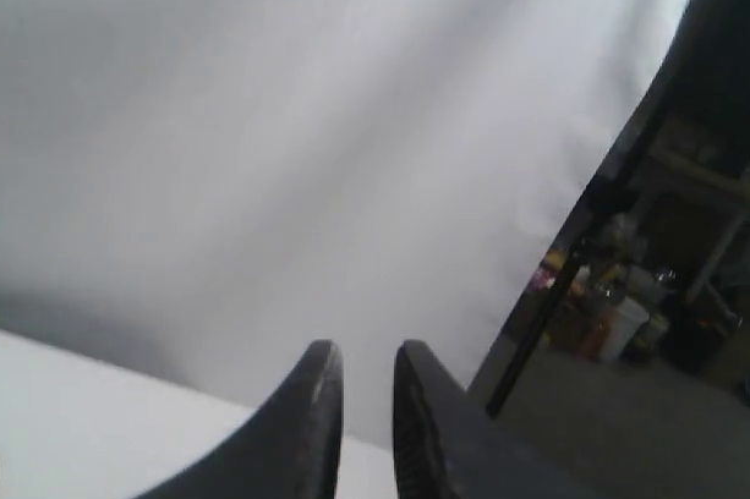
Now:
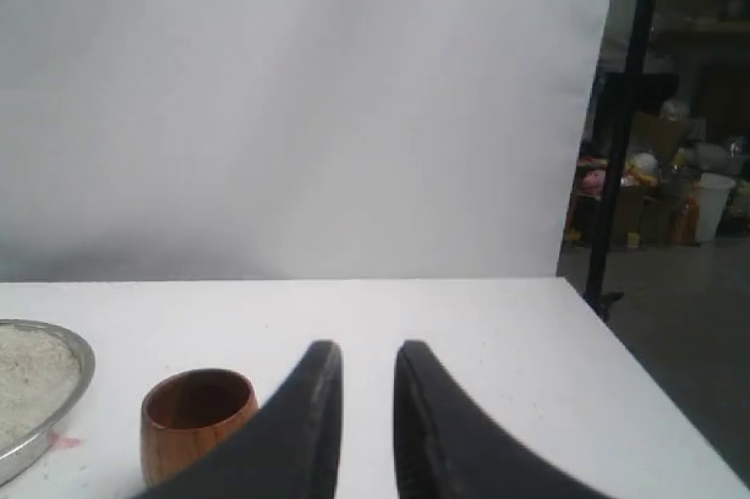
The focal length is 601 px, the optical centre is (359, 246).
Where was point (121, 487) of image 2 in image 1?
out of view
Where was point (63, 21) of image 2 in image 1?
[82, 106]
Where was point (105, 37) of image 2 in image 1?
[117, 132]
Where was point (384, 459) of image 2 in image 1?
out of view
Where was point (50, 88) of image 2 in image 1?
[51, 153]
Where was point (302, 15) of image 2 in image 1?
[297, 178]
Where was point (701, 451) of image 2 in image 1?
out of view
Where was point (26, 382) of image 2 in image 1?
out of view
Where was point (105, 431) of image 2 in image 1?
out of view
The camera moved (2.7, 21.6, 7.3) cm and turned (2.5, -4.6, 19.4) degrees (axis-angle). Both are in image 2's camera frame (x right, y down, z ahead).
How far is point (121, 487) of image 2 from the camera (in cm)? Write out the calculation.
Match in image 1: out of view, so can't triangulate
Depth by eye: about 40.9 cm
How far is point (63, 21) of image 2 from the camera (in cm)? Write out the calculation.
Match in image 1: (82, 106)
Lens distortion: small
Without the rotation = (82, 106) rotated by (-2.5, 4.6, -19.4) degrees = (114, 225)
Shift in y = 225 - 21 = 204 px
Pixels from centre = 225 - 246 = -21 px
Depth = (focal length * move down - pixels from centre * move ahead) / shift = (601 * 21.6 - (-21) * 7.3) / 204 = (12981.6 - (-153.3)) / 204 = 13134.9 / 204 = 64.4 cm
